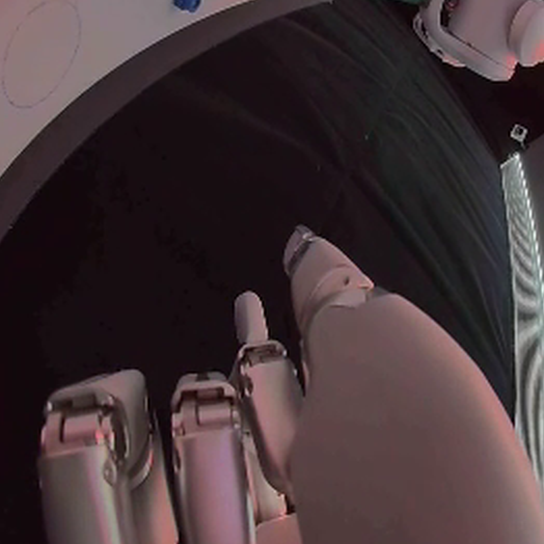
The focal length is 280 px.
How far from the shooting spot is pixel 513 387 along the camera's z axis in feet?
3.35

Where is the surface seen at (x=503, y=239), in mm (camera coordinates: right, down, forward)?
(1630, -273, 1577)

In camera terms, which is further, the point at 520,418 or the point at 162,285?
the point at 520,418

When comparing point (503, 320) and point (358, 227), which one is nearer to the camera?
point (358, 227)

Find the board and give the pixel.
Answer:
[30,57]

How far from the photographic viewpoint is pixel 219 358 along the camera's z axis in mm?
566

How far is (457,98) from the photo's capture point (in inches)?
84.77

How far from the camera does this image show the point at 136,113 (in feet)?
2.26

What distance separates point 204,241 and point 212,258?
3.8 centimetres

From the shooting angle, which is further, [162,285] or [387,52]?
[387,52]

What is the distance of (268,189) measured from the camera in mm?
773

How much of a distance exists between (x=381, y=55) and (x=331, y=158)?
1.10m

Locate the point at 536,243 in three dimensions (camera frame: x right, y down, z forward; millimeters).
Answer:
(1943, -288, 1502)

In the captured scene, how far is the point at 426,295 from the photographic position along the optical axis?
3.015 feet

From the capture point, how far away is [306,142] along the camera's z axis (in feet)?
2.98

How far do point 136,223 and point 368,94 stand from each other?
3.782 feet

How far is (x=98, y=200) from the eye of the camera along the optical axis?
0.58 m

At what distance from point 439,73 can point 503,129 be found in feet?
3.09
